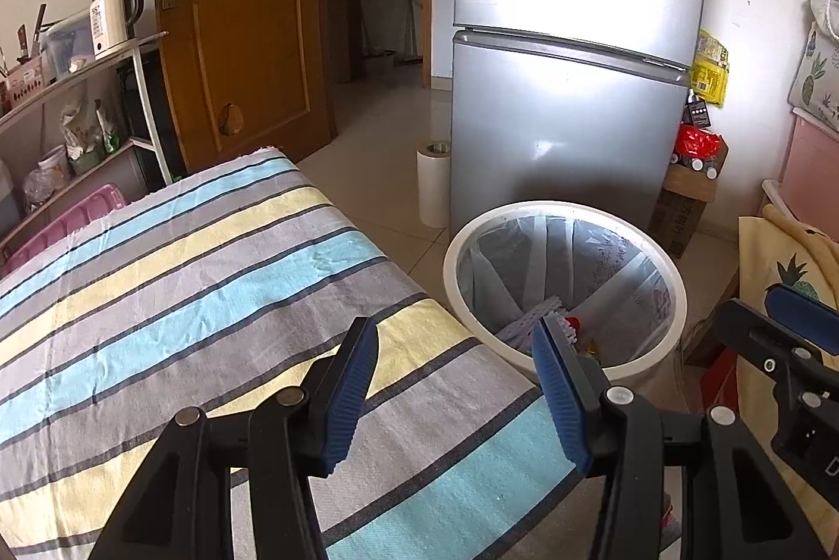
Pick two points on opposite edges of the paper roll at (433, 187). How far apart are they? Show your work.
Real size ≈ 26.7 cm
Edges: (433, 141), (433, 227)
Size in pixels = 227 − 141 = 86 px
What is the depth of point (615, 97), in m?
0.602
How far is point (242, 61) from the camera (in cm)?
108.0
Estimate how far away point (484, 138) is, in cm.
77.2
